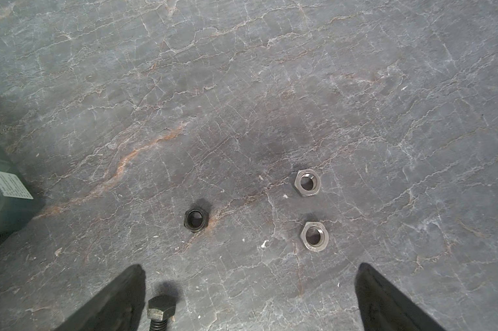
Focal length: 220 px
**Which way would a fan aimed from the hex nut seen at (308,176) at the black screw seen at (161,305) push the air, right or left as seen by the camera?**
left

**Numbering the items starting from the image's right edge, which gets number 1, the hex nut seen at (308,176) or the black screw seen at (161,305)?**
the hex nut

